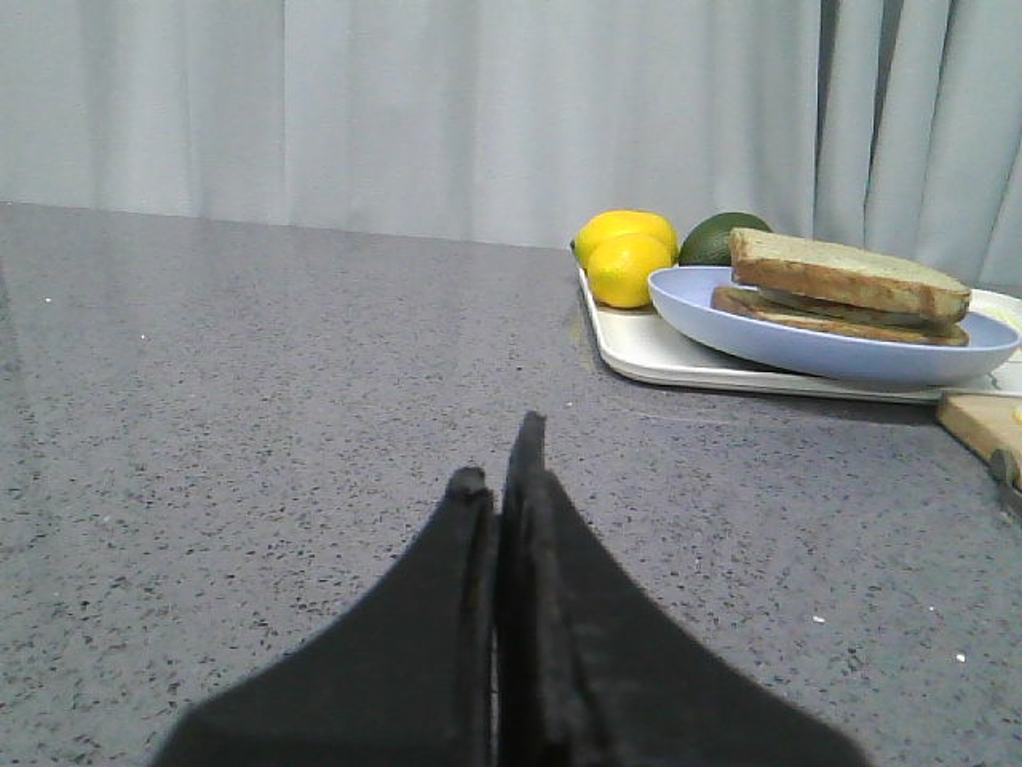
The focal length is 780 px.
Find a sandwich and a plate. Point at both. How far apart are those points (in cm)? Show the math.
Sandwich: pixel (807, 283), depth ≈ 47.2 cm
Plate: pixel (832, 350), depth ≈ 41.3 cm
Difference across the image ≈ 4.1 cm
Depth difference = 47.2 - 41.3 = 5.9 cm
Distance = √(difference across the image² + depth difference²) = √(4.1² + 5.9²) = 7.2 cm
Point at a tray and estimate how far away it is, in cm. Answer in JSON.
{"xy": [641, 347], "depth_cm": 51.2}
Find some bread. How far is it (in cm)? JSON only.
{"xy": [835, 272], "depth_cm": 46.9}
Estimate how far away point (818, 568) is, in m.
0.295
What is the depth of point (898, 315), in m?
0.489
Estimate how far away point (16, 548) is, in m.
0.267
